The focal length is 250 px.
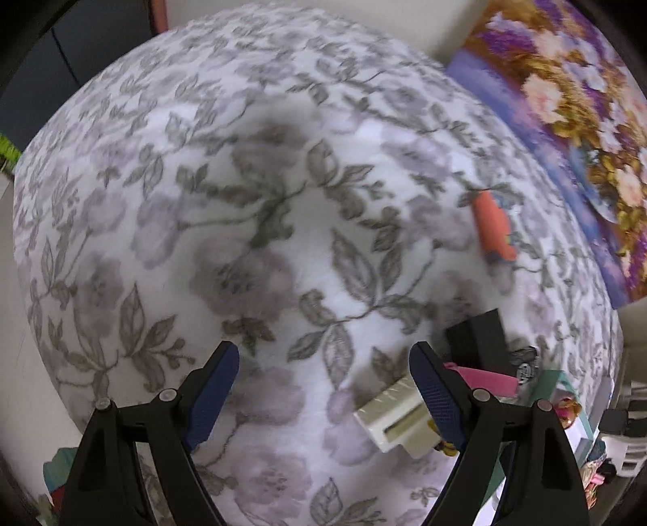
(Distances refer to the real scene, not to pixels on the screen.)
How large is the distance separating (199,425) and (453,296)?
0.627 feet

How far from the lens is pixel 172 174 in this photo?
0.170m

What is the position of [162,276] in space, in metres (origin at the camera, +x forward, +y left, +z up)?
(0.153, 0.116, 0.001)

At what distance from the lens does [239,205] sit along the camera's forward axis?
17.3 cm

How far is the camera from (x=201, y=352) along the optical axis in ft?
0.485

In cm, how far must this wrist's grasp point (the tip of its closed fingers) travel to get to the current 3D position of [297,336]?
3.4

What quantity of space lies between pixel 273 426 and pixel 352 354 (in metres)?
0.074

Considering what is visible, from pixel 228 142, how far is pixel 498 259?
0.263 metres

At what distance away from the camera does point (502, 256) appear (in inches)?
6.95

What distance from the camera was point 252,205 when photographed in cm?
17.4

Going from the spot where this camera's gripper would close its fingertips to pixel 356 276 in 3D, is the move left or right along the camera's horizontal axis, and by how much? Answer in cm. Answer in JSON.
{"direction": "right", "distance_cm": 2.4}

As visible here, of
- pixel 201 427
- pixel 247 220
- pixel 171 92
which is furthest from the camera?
pixel 171 92

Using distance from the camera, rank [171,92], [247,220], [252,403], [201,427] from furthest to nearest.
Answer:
[171,92] → [247,220] → [252,403] → [201,427]

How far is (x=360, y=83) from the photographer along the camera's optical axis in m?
0.226

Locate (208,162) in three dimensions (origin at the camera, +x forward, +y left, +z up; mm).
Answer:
(177, 96, 97)

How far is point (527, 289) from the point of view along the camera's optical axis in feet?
0.645

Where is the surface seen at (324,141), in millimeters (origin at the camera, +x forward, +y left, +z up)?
(196, -2, 120)

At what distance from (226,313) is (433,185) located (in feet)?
0.676

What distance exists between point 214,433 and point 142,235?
0.518ft

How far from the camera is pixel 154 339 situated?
0.143m

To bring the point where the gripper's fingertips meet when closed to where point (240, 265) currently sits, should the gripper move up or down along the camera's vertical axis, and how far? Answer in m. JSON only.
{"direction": "up", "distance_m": 0.043}

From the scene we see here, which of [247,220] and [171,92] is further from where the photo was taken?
[171,92]

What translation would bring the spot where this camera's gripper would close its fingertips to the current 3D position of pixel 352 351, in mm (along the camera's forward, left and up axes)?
(32, -20, -15)

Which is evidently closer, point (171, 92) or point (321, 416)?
point (321, 416)

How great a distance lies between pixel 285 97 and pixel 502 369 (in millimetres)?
310

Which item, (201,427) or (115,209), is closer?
(201,427)

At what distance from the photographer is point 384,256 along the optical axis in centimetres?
18.0
